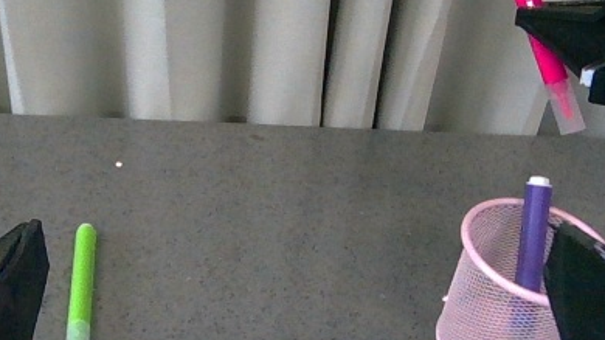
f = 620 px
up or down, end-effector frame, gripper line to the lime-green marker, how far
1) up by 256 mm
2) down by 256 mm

2) down by 256 mm

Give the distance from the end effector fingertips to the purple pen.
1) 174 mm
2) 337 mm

2) 337 mm

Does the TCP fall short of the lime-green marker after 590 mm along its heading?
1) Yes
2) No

2) No

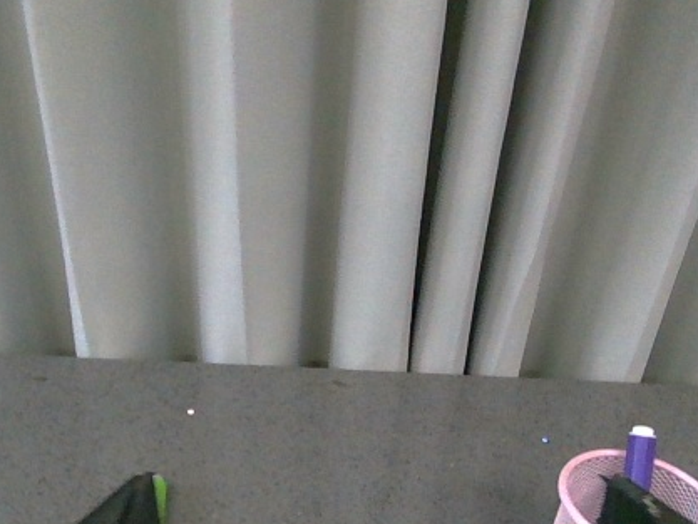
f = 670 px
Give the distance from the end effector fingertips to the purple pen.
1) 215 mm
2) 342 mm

2) 342 mm

